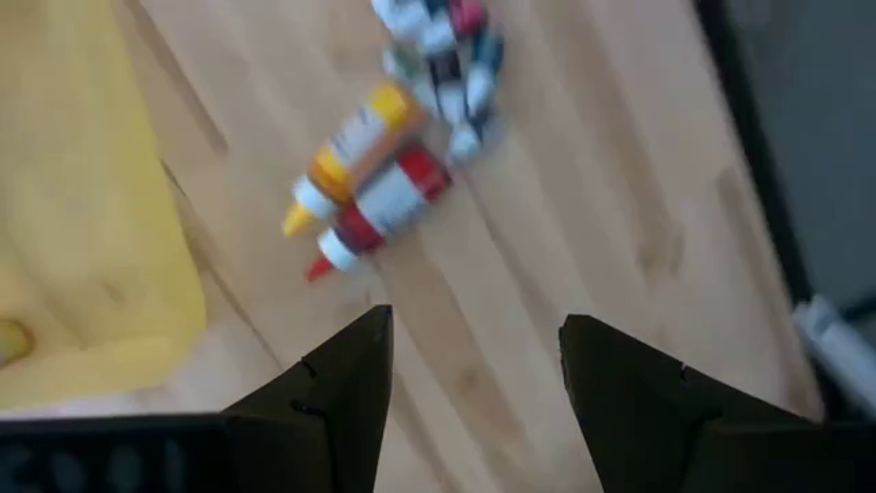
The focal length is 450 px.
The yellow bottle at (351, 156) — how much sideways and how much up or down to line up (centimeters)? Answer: Left: 6.6 cm, up: 1.7 cm.
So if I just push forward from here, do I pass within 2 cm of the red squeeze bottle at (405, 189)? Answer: No.
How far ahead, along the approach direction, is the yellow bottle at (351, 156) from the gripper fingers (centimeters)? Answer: 17.6 cm.
